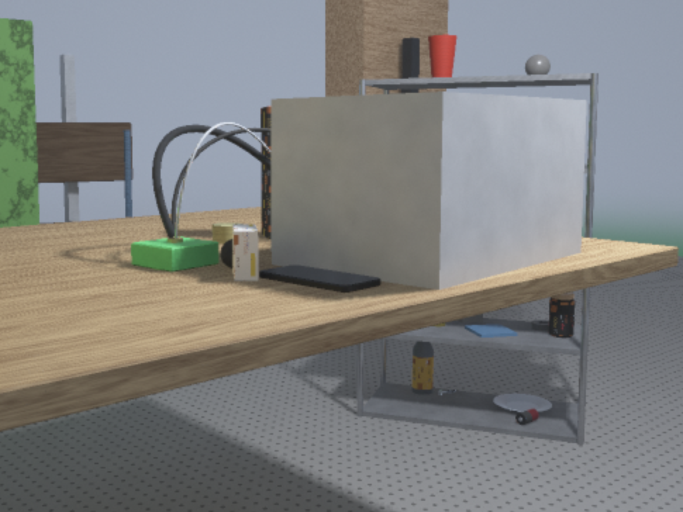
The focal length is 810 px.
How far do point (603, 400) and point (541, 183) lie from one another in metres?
1.629

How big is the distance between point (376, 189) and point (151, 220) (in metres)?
0.782

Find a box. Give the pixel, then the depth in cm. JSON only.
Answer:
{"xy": [245, 252], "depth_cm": 95.5}

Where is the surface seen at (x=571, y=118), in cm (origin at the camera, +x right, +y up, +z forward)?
(31.6, 19.1, 114.8)

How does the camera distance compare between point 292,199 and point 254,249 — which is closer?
point 254,249

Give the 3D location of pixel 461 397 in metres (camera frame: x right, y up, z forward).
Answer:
(0.355, -0.423, 2.494)

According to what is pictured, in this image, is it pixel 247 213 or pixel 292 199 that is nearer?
pixel 292 199

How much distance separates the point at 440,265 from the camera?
91.9 cm

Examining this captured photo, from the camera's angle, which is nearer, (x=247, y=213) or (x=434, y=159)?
(x=434, y=159)

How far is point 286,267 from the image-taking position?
100.9cm

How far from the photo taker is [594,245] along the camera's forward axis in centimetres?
129.5

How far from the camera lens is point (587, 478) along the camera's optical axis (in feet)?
6.479

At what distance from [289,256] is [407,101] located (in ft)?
0.877

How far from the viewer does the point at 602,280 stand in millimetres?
1129

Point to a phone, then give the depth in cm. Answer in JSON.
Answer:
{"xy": [320, 277], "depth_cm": 94.4}

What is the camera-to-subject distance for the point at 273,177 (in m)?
1.063

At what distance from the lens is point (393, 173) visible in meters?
0.943

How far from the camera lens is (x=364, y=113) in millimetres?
959

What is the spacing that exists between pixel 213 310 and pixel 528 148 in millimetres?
486
